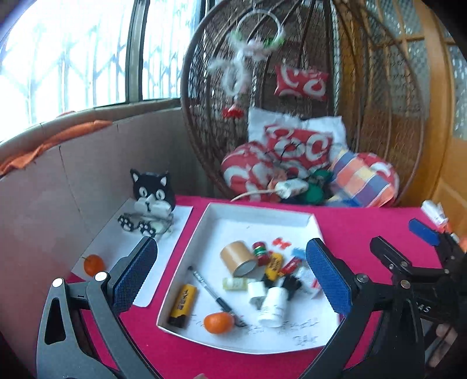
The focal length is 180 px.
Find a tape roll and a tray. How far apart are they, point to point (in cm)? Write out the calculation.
Tape roll: at (237, 257), depth ≈ 28.3 cm
Tray: at (312, 321), depth ≈ 20.9 cm
Offset across the image ≈ 15.6 cm
Depth offset = 28.3 - 20.9 = 7.4 cm
Total distance = √(offset across the image² + depth offset²) = √(15.6² + 7.4²) = 17.3 cm
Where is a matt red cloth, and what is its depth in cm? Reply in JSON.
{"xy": [347, 229], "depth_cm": 40.2}
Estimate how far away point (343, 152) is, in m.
0.74
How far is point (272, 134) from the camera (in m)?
0.84
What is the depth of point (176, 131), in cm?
79.2
